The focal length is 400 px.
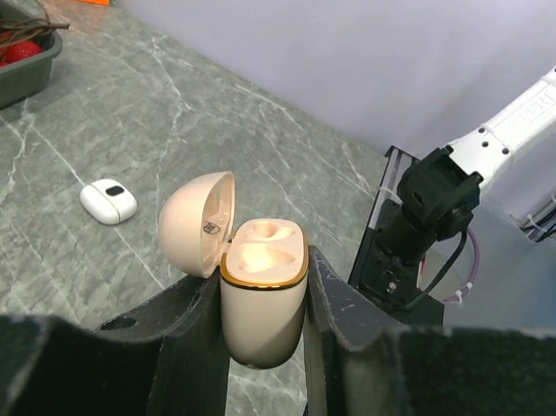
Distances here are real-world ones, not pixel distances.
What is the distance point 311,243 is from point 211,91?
1.092 feet

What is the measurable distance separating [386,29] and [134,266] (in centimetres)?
54.6

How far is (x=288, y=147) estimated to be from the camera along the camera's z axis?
635 millimetres

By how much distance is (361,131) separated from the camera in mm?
766

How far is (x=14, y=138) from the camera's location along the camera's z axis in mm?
444

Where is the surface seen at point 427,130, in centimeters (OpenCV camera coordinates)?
(27.4, -14.2, 71.9)

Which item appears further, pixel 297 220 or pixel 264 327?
pixel 297 220

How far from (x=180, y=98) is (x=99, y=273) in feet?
1.127

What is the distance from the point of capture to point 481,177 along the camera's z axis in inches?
16.45

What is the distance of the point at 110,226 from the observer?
16.01 inches

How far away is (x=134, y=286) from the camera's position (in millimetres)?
370

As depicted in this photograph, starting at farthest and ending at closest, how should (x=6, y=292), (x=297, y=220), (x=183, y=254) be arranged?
(x=297, y=220)
(x=6, y=292)
(x=183, y=254)

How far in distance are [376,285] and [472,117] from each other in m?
0.393

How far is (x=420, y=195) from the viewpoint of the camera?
1.456ft

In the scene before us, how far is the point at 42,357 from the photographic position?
0.110 feet

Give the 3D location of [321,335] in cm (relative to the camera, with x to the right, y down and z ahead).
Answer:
(0.8, 2.3, 7.0)

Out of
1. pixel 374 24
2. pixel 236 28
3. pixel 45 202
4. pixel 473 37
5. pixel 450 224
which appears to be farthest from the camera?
pixel 236 28

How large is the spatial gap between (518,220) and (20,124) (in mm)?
811

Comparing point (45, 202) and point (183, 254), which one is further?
point (45, 202)

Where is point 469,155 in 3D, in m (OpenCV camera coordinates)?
(0.208, -0.057, 0.426)

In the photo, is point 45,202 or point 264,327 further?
point 45,202

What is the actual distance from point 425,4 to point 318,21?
0.177m

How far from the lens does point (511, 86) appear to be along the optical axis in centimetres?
63.2
